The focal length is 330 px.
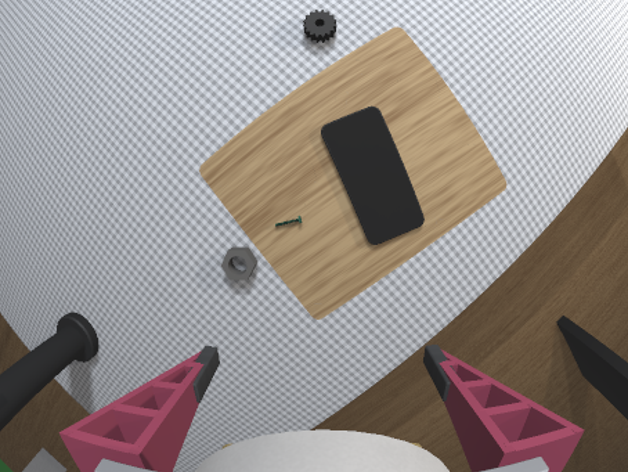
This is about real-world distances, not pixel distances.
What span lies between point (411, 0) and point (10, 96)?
681 mm

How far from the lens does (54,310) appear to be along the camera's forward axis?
0.446 m

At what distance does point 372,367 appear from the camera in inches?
17.15

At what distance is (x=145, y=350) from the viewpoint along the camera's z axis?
1.470 ft

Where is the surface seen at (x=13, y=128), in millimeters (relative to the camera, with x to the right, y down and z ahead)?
(-536, -214, 389)

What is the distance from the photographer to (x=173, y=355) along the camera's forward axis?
446 mm

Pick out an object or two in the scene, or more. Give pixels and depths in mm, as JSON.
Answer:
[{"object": "nut", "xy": [231, 267], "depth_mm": 406}, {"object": "phone", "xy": [374, 175], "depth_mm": 381}, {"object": "gear", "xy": [316, 21], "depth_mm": 340}]

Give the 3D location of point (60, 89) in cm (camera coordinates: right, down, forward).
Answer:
(-40.2, -24.8, 37.7)

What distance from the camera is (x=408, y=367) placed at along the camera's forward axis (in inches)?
51.43

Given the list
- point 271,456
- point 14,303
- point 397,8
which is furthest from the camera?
point 14,303

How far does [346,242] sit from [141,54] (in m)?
0.390

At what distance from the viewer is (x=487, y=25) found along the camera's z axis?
1.123ft

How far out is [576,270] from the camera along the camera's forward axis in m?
1.193

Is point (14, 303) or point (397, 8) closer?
point (397, 8)

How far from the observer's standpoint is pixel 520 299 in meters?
1.230

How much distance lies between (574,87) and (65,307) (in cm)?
89.7

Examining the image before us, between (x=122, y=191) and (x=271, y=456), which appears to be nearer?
(x=271, y=456)

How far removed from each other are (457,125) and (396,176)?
109 mm
